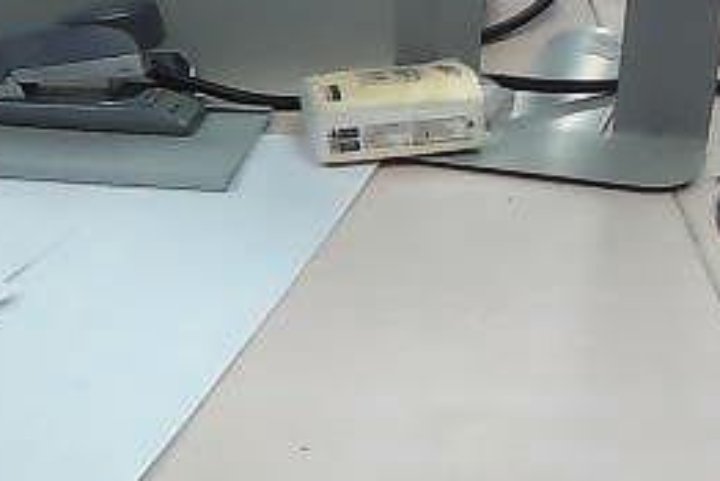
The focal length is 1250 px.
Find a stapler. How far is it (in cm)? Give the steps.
Position in the image: (75, 72)
Edge pixels: (62, 128), (69, 16)
Apparent span = sqrt((69 - 62)**2 + (128 - 16)**2) = 112 px
Real span ~ 5.2 cm
Distance = focal length * real span / apparent span = 1250 * 5.2 / 112 = 58.0 cm
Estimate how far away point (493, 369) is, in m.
0.418
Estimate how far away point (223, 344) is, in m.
0.433
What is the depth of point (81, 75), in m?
0.595
